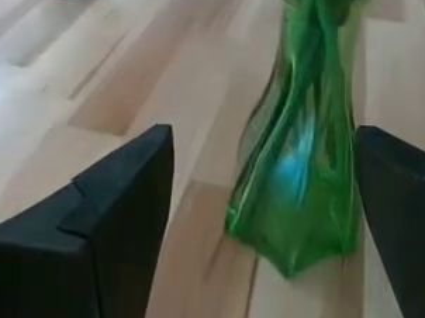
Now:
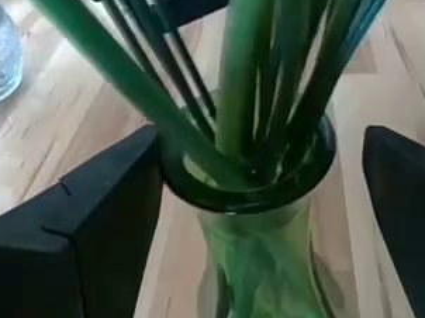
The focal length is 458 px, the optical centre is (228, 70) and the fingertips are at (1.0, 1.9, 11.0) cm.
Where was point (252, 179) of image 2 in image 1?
out of view
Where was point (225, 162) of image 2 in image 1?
out of view
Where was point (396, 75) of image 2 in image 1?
[421, 25]
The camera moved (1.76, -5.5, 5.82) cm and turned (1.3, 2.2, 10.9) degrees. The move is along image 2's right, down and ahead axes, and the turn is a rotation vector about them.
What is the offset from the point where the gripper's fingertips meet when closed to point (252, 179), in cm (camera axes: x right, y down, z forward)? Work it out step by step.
Same point in image 1: out of view, so can't triangulate
Depth by eye ≈ 9.5 cm
Right of the camera = (x − centre x) × depth / focal length = (252 − 228) × 9.5 / 458 = 0.5 cm
Down from the camera = (y − centre y) × depth / focal length = (179 − 70) × 9.5 / 458 = 2.3 cm
From the fingertips = (right, down, depth) − fingertips = (0.5, 2.3, 9.5) − (1.0, 1.9, 11.0) = (-0.5, 0.4, -1.5) cm
Between the fingers? yes
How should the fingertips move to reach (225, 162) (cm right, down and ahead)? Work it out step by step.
Same point in image 1: out of view, so can't triangulate
Depth by eye ≈ 9.1 cm
Right of the camera = (x − centre x) × depth / focal length = (225 − 228) × 9.1 / 458 = -0.1 cm
Down from the camera = (y − centre y) × depth / focal length = (162 − 70) × 9.1 / 458 = 1.8 cm
From the fingertips = (right, down, depth) − fingertips = (-0.1, 1.8, 9.1) − (1.0, 1.9, 11.0) = (-1.1, -0.1, -1.9) cm
Between the fingers? yes
